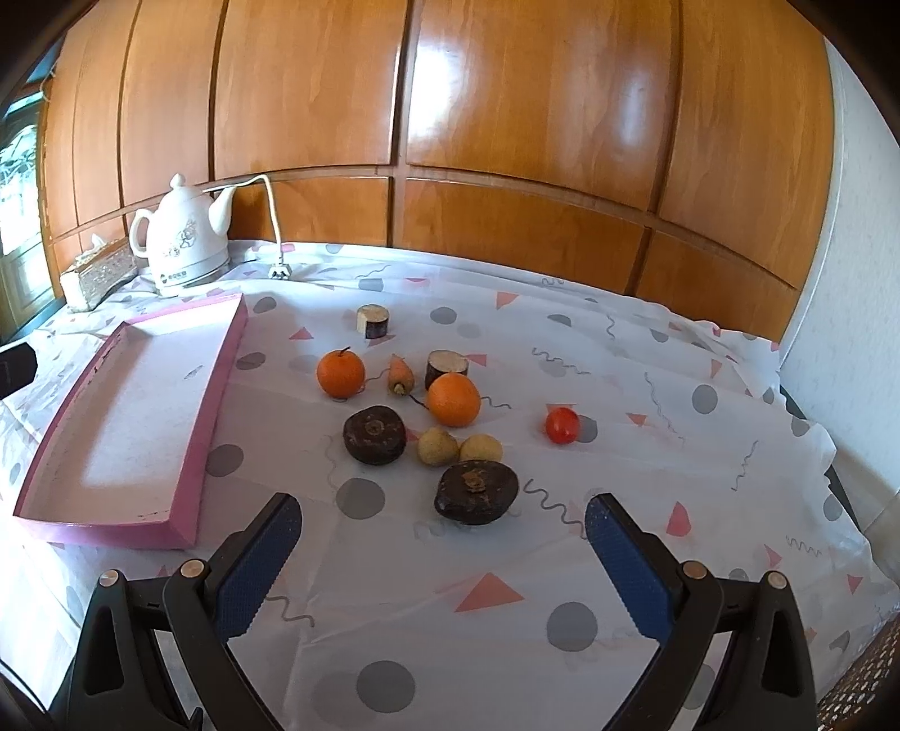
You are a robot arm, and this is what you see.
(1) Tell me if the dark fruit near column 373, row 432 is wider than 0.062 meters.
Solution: no
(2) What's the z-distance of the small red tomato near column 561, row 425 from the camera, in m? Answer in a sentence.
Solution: The camera is 0.254 meters from the small red tomato near column 561, row 425.
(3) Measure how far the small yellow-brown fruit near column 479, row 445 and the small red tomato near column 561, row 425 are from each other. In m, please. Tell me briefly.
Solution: 0.073 meters
